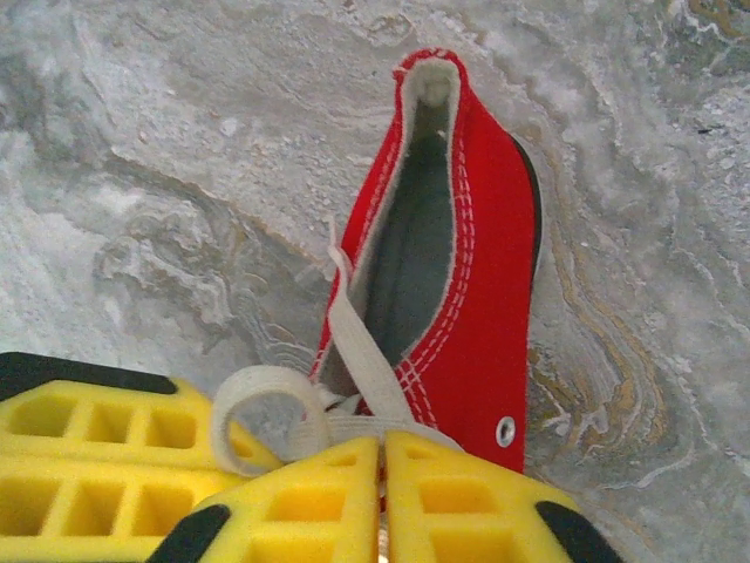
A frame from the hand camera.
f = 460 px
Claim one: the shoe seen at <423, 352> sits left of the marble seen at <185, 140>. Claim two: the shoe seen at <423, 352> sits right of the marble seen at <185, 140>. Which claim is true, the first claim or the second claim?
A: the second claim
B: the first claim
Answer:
A
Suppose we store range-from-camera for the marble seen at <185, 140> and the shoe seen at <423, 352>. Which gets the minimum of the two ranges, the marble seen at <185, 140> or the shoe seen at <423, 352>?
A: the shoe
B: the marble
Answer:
A
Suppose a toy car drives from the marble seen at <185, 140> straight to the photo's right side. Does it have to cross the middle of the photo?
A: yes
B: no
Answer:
A
